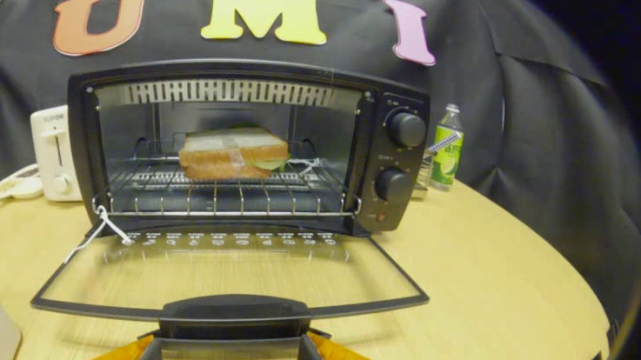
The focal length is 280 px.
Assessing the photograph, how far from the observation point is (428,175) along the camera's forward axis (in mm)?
536

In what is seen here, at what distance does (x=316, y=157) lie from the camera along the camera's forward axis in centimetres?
39.0

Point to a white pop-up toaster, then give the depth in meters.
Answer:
(55, 152), 0.251 meters

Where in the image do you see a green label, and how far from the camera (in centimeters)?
(450,154), 57.2 centimeters

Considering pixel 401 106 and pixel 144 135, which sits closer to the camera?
pixel 401 106

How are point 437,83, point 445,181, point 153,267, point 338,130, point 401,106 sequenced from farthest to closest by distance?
point 437,83
point 445,181
point 338,130
point 401,106
point 153,267

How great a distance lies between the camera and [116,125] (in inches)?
9.05

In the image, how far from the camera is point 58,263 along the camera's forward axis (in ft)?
0.592

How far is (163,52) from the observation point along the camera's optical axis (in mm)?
625

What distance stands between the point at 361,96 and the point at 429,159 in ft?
0.978

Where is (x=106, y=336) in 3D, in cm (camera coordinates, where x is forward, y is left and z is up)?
(12.6, 14.4, -12.1)

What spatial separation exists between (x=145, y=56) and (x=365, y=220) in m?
0.733

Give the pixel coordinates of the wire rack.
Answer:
(228,190)

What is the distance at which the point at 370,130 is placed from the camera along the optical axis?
0.871 ft

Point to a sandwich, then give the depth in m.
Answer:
[232, 152], 0.253 m

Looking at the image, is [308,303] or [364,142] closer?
[308,303]

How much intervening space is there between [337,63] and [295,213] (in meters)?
0.661

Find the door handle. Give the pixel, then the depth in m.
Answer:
(234, 316), 0.125 m

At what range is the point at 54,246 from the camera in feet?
0.665

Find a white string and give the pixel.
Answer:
[103, 222]

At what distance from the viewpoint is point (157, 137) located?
378 mm

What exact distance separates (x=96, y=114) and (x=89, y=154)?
4.2 cm

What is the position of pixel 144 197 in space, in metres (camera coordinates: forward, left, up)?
(0.251, 0.176, -0.015)
